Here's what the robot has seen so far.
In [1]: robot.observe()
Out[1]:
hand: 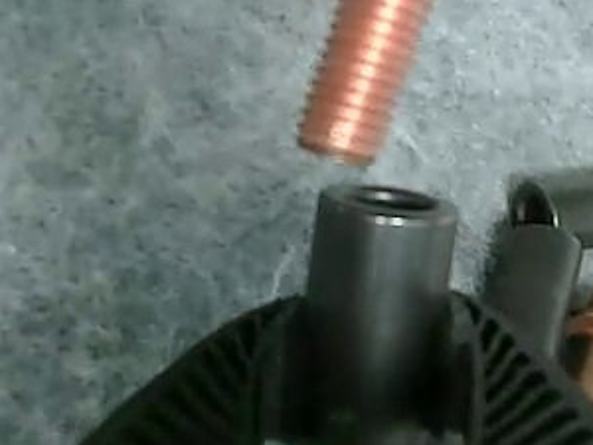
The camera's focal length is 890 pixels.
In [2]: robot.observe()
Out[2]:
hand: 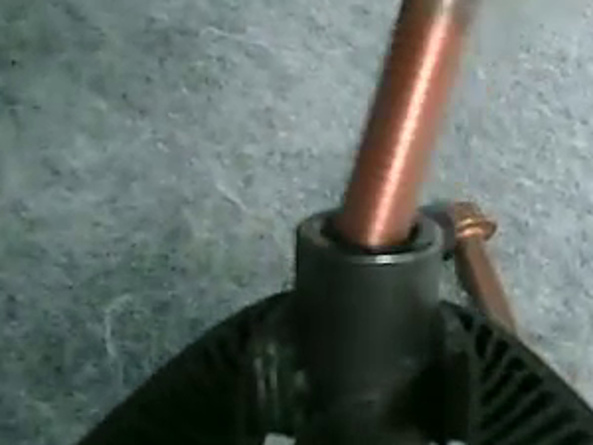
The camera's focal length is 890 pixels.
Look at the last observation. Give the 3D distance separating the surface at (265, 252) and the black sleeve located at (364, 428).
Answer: 5.1in
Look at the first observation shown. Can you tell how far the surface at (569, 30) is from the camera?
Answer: 10.2in
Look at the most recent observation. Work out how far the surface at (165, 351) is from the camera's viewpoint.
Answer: 8.5in
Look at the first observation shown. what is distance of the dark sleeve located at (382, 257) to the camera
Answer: 4.5in
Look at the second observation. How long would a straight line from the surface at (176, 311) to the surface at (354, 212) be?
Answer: 4.6in
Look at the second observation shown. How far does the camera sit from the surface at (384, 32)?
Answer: 12.9in
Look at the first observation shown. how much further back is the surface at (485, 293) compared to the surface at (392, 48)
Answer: 3.9in
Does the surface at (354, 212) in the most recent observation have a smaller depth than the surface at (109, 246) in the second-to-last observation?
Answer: yep
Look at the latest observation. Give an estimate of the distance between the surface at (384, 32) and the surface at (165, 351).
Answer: 6.4in
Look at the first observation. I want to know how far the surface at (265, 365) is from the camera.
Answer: 4.4in
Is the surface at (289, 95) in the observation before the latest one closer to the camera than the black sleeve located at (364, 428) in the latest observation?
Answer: nope
